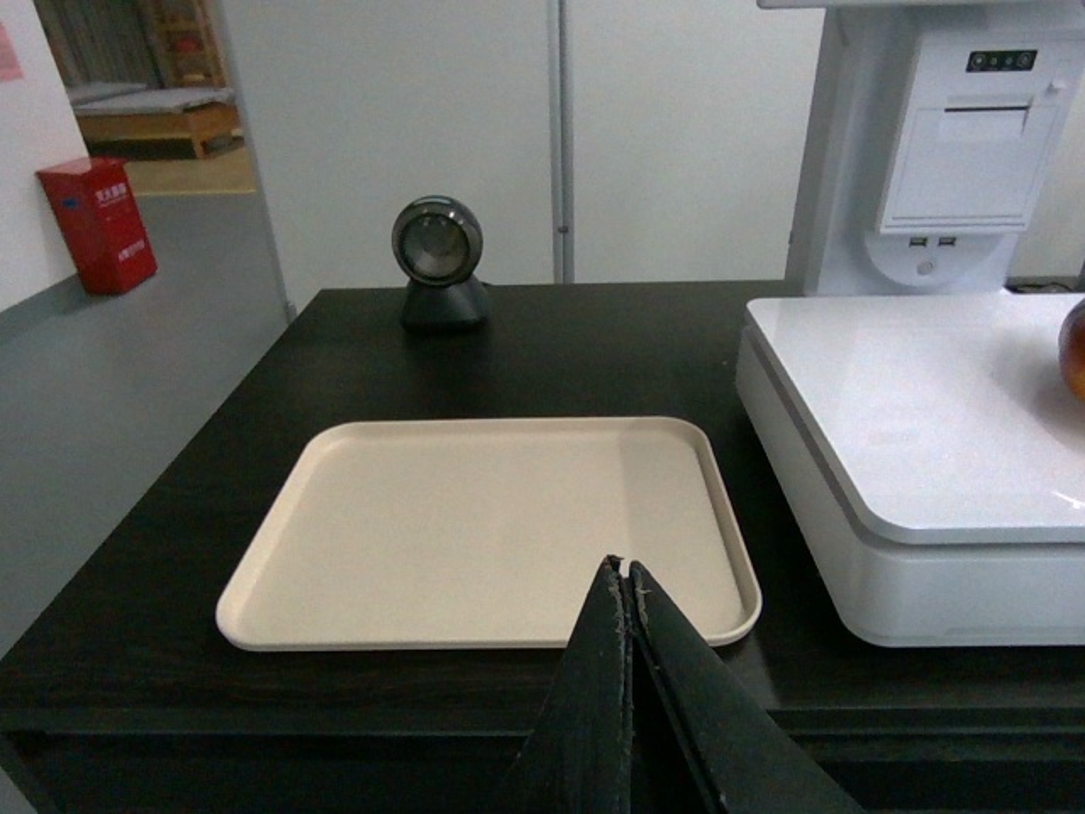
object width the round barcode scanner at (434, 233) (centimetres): 8.0
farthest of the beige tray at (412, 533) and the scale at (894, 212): scale
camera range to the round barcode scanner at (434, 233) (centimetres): 68.8
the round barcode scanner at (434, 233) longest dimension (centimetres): 13.3
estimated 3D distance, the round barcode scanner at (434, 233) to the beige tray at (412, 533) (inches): 14.0
